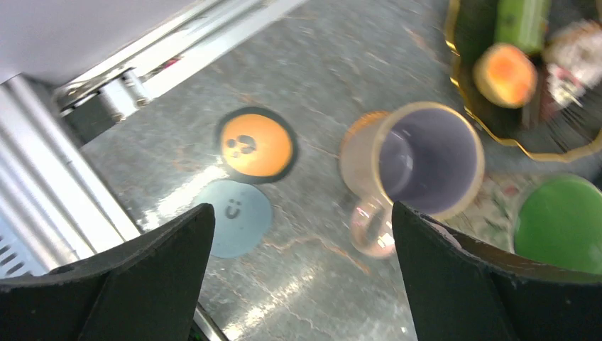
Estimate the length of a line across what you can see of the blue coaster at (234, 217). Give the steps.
True size ≈ 8.1 cm
Edge pixels: (227, 179), (247, 252)
Apparent size = √((247 - 227)² + (252 - 179)²) = 76 px
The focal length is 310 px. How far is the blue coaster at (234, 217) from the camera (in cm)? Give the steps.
Distance from the camera = focal length × true size / apparent size = 310 × 8.1 / 76 = 33.0 cm
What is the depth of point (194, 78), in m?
0.321
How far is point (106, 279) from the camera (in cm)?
6.8
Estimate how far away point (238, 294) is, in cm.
32.9
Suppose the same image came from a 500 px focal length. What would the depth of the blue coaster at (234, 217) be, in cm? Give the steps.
Distance from the camera = focal length × true size / apparent size = 500 × 8.1 / 76 = 53.3 cm
